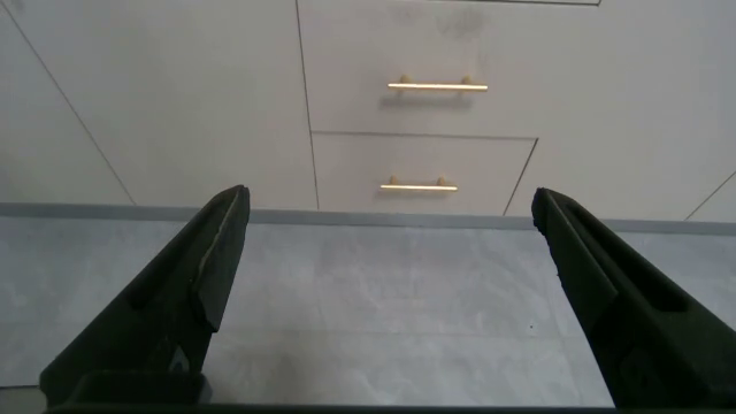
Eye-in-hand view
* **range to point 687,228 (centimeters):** 93.7
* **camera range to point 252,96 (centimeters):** 59.8
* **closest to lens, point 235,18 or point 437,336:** point 235,18
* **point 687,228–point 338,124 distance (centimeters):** 92.2
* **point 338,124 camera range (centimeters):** 63.0
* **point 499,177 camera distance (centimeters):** 72.3
